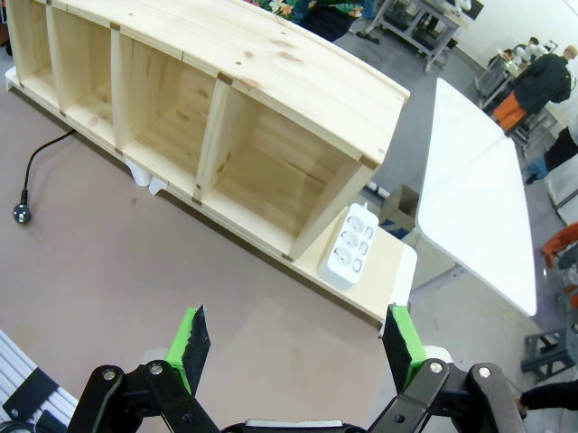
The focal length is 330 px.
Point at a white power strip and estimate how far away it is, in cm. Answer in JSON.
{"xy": [341, 265], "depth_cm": 57.3}
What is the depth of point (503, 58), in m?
3.77
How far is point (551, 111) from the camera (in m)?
3.71
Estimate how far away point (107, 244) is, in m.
0.53
